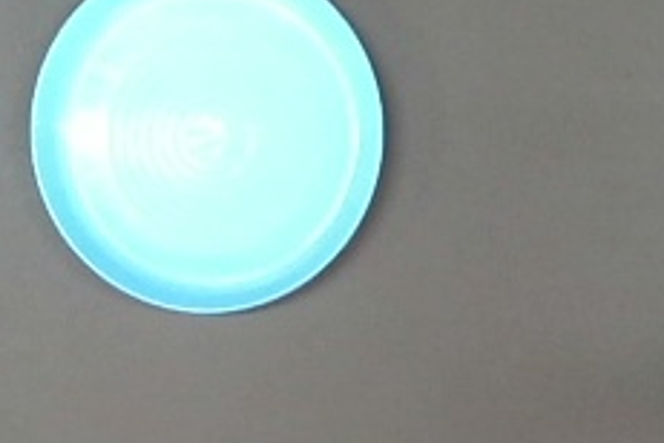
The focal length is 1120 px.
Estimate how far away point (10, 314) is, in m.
0.616
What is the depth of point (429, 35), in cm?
58.5
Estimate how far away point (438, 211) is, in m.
0.597
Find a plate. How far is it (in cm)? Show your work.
Location: (205, 128)
Edges: (30, 132), (383, 132)
Size in the image = 383 − 30 = 353 px
Physical size ≈ 18.5 cm
Distance = focal length × physical size ÷ size in the image = 1120 × 18.5 ÷ 353 = 58.7 cm
